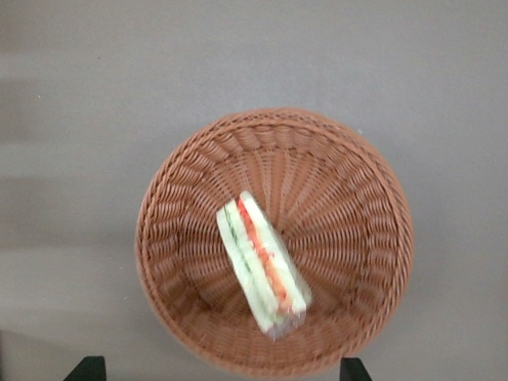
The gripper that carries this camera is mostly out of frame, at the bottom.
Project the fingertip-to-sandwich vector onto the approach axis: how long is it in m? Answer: 0.221 metres
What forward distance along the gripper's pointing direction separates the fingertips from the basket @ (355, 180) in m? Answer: 0.285 metres
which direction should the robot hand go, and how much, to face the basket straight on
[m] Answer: right: 0.123 metres / up: 0.066 metres
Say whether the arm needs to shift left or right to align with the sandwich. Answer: right
